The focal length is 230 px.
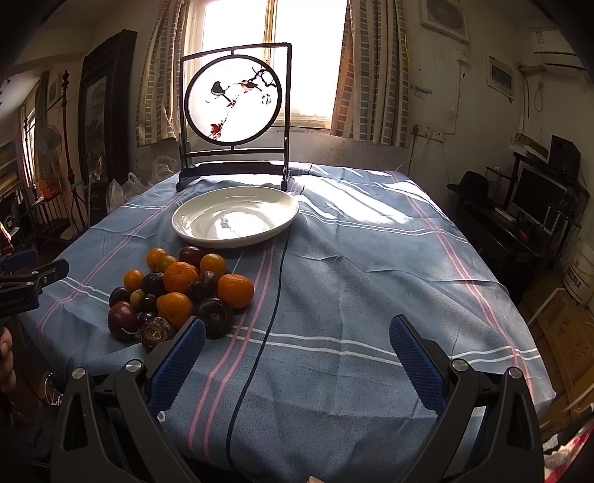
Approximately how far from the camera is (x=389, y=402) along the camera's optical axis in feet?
0.519

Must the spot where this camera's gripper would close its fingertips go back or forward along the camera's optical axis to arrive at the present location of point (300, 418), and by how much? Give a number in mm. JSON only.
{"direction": "forward", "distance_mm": 20}

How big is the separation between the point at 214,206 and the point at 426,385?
1.712ft

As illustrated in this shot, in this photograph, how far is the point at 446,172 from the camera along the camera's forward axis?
1.175 metres

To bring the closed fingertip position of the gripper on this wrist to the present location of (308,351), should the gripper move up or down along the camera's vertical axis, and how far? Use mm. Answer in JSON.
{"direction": "down", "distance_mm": 61}

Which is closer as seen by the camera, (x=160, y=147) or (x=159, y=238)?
(x=159, y=238)

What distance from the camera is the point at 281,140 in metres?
1.259

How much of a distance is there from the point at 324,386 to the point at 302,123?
1351 millimetres

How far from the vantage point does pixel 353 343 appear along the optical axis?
219mm

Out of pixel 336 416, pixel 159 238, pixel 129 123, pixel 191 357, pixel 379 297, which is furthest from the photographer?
pixel 129 123

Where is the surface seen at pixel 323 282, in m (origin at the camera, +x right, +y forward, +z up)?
(0.034, 0.310, -0.041)

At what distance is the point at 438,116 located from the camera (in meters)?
1.023

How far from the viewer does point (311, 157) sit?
129.5 cm

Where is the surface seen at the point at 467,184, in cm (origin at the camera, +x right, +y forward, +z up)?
(97.9, 101.5, 39.9)

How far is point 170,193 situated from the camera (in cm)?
62.0

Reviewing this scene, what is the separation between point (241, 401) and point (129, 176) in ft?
5.027

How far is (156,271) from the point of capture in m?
0.290

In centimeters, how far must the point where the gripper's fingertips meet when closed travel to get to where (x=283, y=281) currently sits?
18.2

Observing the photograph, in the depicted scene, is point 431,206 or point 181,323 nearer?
point 181,323

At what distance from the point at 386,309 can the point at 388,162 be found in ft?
3.980

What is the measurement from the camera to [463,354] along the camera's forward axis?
0.648 ft

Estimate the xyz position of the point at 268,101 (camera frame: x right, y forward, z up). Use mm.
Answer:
(-89, 573, 451)

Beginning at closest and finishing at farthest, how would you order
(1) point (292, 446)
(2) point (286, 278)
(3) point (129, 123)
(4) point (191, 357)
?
1. (4) point (191, 357)
2. (1) point (292, 446)
3. (2) point (286, 278)
4. (3) point (129, 123)

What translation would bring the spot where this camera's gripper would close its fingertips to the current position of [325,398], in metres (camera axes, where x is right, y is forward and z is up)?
(0.021, 0.037, -0.087)

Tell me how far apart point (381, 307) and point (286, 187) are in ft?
1.549

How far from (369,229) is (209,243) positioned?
1.001 ft
